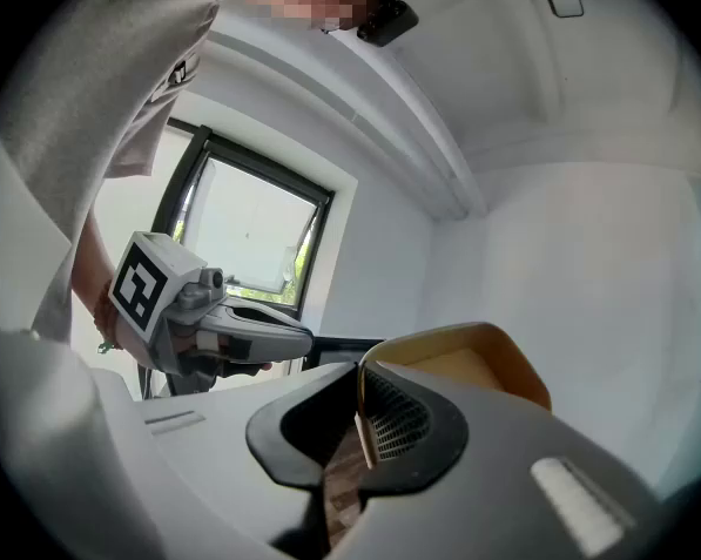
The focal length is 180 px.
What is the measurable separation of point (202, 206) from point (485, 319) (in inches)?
81.42

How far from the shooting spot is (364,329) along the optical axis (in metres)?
1.161

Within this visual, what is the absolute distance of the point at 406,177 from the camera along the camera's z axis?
1140 mm

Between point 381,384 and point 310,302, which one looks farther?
point 310,302

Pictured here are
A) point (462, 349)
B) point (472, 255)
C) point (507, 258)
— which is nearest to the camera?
point (462, 349)

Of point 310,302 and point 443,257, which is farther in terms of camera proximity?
point 443,257

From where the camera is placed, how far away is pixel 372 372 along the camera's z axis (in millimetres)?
95

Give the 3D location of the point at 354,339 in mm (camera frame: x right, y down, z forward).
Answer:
(12, 231, 667)

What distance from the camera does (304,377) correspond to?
8.7cm

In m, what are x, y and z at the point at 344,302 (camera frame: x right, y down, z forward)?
(-0.035, 0.131, 1.034)

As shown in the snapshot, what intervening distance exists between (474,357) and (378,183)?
47.87 inches

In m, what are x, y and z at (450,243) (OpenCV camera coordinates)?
(0.879, -0.323, 1.420)

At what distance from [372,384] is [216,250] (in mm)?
1362

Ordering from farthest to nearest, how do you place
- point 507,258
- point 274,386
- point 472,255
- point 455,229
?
point 455,229 > point 472,255 > point 507,258 > point 274,386

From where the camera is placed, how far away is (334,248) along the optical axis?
1.008m

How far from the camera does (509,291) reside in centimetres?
97.9

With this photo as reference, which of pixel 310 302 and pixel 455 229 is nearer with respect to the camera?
pixel 310 302

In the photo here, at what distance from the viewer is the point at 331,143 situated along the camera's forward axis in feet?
2.817

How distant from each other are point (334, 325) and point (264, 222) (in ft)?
2.761

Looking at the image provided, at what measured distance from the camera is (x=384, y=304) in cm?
125.4

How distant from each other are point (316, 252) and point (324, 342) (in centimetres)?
69.5

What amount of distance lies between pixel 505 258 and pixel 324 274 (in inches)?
50.33

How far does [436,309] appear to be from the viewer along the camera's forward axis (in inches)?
55.69
